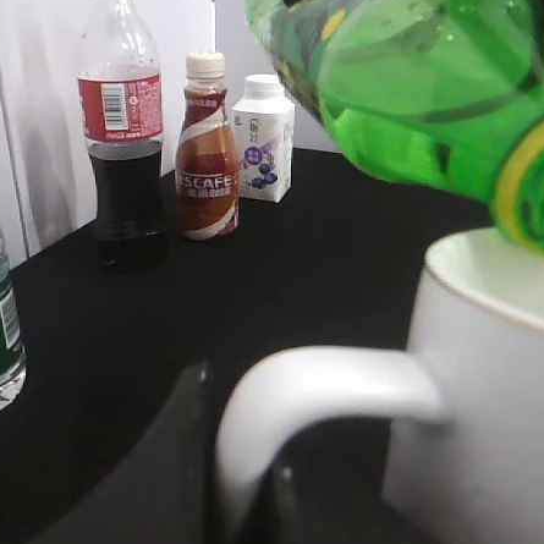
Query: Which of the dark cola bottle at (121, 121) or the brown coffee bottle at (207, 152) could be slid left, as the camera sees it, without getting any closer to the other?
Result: The dark cola bottle
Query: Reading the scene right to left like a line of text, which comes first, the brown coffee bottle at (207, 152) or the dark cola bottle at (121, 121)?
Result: The brown coffee bottle
